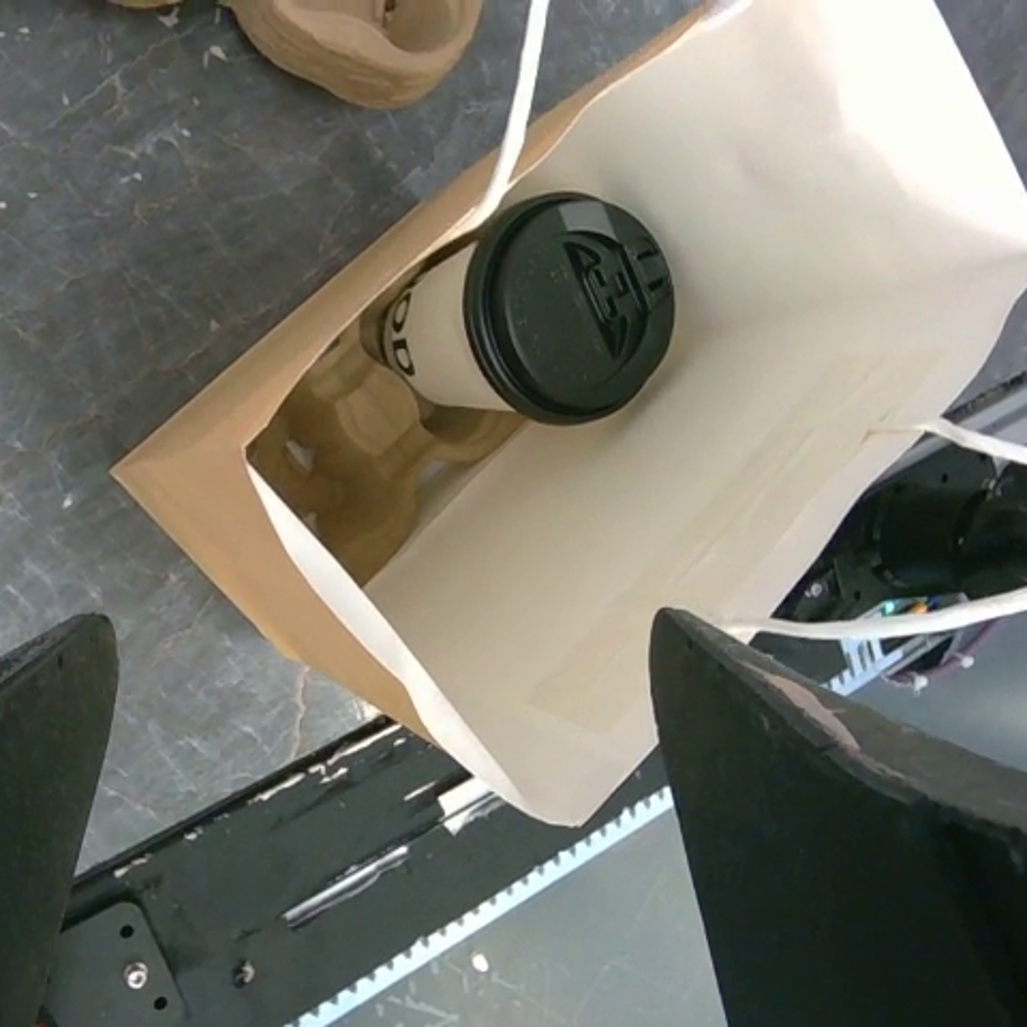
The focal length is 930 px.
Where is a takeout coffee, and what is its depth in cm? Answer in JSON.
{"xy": [531, 319], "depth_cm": 34.5}
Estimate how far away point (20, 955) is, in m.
0.109
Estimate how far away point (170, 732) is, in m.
0.438
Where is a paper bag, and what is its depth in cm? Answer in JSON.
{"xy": [788, 138], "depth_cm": 28.3}
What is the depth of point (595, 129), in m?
0.329
